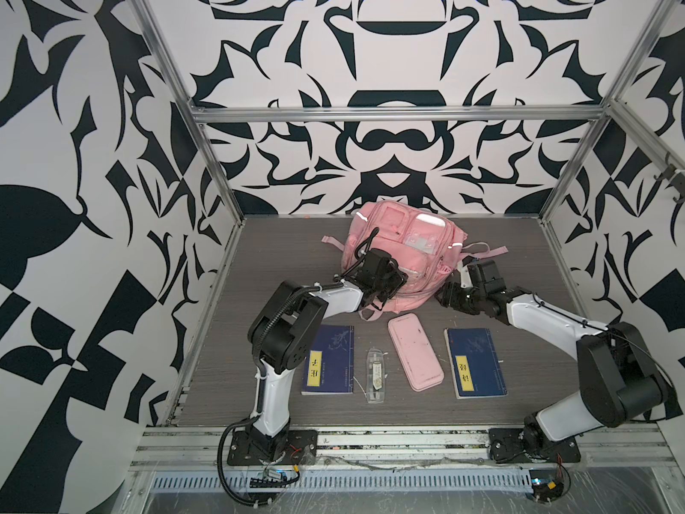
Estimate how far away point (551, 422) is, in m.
0.629
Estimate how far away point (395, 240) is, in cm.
111.3
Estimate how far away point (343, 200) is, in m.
1.234
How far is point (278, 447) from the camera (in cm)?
66.2
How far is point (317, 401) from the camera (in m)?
0.825
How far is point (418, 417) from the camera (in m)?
0.801
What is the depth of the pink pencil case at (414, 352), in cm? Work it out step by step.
Edge pixels: (399, 359), (430, 344)
Actual size ≈ 9.2 cm
Size in pixels = √((430 - 399)² + (359 - 344)²) = 34 px
Focal length ≈ 320 px
Depth = focal length · actual size / size in pixels = 320 · 9.2 / 34 = 86.6 cm
